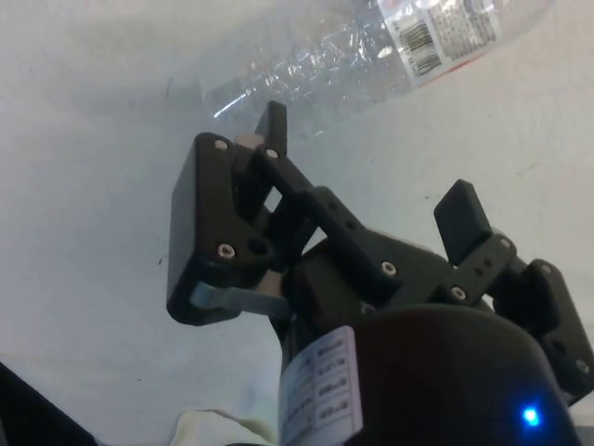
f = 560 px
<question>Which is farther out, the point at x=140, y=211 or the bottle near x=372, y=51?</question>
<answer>the point at x=140, y=211</answer>
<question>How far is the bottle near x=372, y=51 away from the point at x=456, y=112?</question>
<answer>122 mm</answer>
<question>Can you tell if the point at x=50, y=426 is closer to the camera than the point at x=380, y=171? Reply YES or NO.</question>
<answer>NO</answer>
